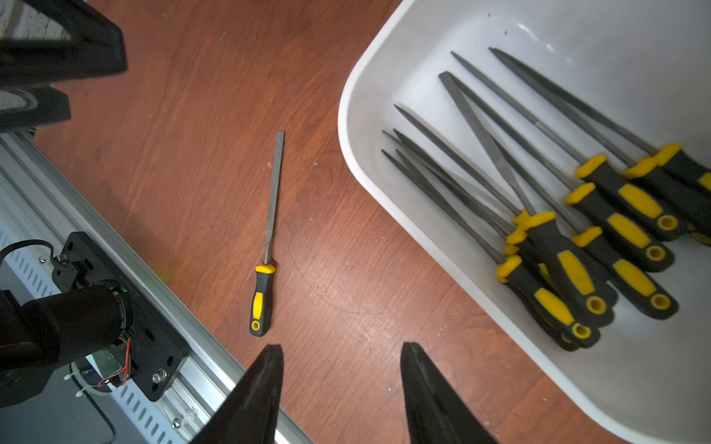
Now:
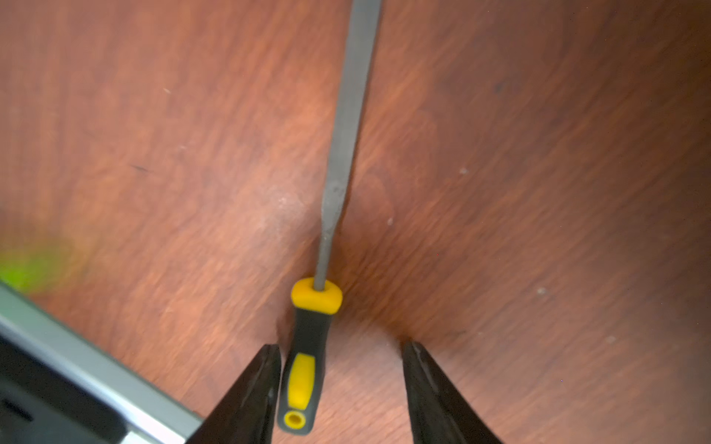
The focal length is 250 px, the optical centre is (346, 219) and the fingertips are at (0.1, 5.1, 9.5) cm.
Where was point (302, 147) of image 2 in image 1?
[262, 214]
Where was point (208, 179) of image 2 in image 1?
[232, 228]
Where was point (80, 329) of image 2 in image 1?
[180, 295]
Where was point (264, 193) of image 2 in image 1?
[250, 231]
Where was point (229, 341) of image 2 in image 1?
[235, 298]
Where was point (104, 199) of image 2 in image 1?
[198, 239]
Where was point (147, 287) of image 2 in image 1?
[207, 274]
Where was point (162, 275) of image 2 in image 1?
[213, 268]
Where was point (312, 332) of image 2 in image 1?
[261, 281]
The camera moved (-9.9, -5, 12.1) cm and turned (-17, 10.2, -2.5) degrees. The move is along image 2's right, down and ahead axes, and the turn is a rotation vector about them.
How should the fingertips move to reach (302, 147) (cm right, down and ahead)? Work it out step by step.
In image 1: (262, 214)
Lens distortion: small
Corrected for the turn = (262, 214) rotated by (17, -10.2, 2.5) degrees = (204, 128)
Disparity in x = 204 − 302 = -98 px
Pixels from centre = 204 − 346 = -142 px
Depth = (focal length × move right − pixels from centre × move ahead) ÷ disparity = (250 × (-9.9) − (-142) × 12.1) ÷ (-98) = (-2475 − (-1718.2)) ÷ (-98) = -756.8 ÷ (-98) = 7.7 cm
Right of the camera = (x − centre x) × depth ÷ focal length = (302 − 346) × 7.7 ÷ 250 = -1.4 cm
Down from the camera = (y − centre y) × depth ÷ focal length = (147 − 219) × 7.7 ÷ 250 = -2.2 cm
Offset = (right, down, depth) − fingertips = (-1.4, -2.2, 7.7) − (0.1, 5.1, 9.5) = (-1.5, -7.3, -1.8) cm
Between the fingers? no
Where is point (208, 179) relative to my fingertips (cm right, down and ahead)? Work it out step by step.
In image 1: (232, 228)
Lens distortion: small
Corrected for the turn = (232, 228) rotated by (17, -10.2, 2.5) degrees = (168, 142)
Disparity in x = 168 − 208 = -40 px
Pixels from centre = 168 − 346 = -178 px
Depth = (focal length × move right − pixels from centre × move ahead) ÷ disparity = (250 × (-9.9) − (-178) × 12.1) ÷ (-40) = (-2475 − (-2153.8)) ÷ (-40) = -321.2 ÷ (-40) = 8.0 cm
Right of the camera = (x − centre x) × depth ÷ focal length = (208 − 346) × 8.0 ÷ 250 = -4.4 cm
Down from the camera = (y − centre y) × depth ÷ focal length = (179 − 219) × 8.0 ÷ 250 = -1.3 cm
Offset = (right, down, depth) − fingertips = (-4.4, -1.3, 8.0) − (0.1, 5.1, 9.5) = (-4.5, -6.4, -1.5) cm
Between the fingers? no
